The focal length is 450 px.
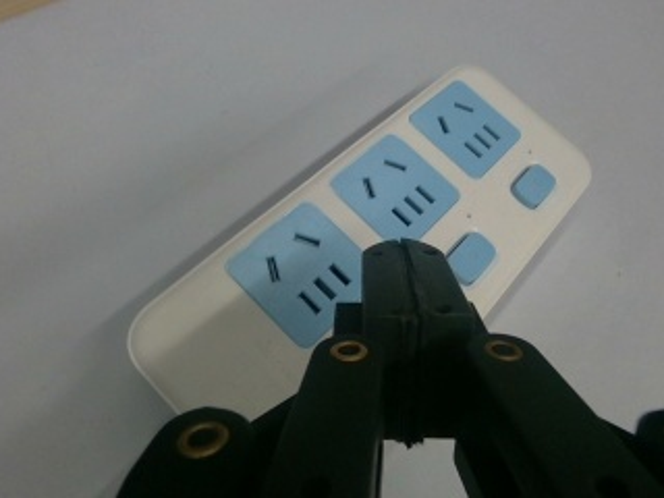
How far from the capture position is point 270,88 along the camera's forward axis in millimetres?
195

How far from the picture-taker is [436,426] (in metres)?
0.079

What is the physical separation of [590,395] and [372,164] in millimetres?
120

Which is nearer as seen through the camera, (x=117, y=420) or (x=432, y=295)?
(x=432, y=295)

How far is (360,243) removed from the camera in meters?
0.139

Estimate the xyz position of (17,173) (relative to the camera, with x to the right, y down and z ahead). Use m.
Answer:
(-0.109, -0.026, 0.162)

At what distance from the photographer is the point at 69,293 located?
149mm

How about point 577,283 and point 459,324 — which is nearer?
point 459,324

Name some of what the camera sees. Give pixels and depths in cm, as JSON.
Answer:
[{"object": "blue switch", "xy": [472, 258], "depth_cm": 14.3}]

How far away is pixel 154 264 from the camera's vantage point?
0.158 m

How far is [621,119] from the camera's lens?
0.742 feet

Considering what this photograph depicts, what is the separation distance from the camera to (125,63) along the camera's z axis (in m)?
0.187

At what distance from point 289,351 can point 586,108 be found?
0.201 meters

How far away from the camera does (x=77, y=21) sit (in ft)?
0.626

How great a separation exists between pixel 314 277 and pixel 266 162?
0.067 meters

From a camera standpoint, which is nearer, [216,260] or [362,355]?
[362,355]

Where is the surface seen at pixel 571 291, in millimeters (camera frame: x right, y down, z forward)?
(100, 18, 181)

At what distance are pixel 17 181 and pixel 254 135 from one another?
0.274 ft
